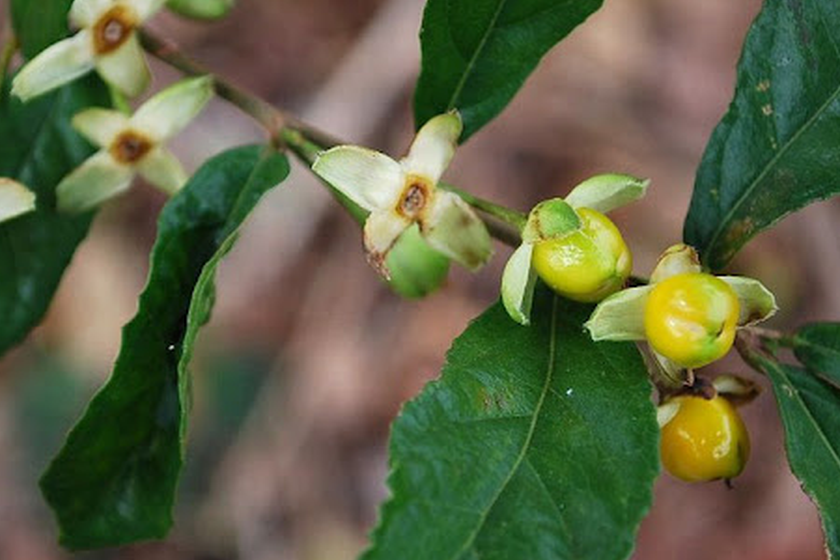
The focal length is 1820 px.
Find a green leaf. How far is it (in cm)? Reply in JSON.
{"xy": [154, 366], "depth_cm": 11.9}
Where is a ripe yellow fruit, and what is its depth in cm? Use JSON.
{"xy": [585, 260], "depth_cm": 11.2}
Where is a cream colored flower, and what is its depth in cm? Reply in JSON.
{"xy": [107, 30], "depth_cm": 12.9}
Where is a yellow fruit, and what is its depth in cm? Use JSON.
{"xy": [691, 318], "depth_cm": 10.9}
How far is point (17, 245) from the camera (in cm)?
13.5
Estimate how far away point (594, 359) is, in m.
0.114
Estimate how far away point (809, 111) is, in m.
0.121
